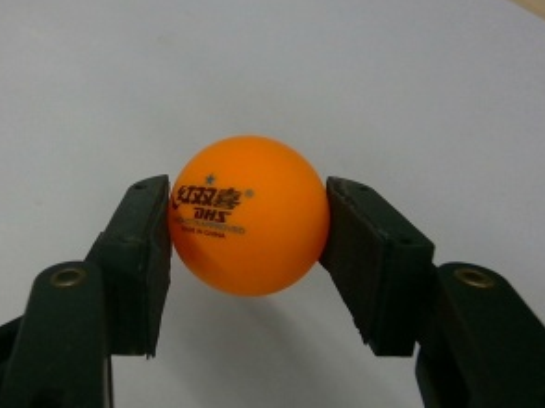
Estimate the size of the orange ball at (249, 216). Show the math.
Actual span: about 3.4 cm
Edge pixels: (192, 159), (305, 272)
Span in the image = sqrt((305 - 192)^2 + (272 - 159)^2) = 160 px
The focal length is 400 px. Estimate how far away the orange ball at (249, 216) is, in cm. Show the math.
Depth = focal length * actual span / span in the image = 400 * 3.4 / 160 = 8.5 cm
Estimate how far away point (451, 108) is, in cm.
18.1
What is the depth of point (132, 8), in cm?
20.1
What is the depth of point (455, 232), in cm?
15.9
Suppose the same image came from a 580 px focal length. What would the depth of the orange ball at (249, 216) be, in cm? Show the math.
Depth = focal length * actual span / span in the image = 580 * 3.4 / 160 = 12.3 cm
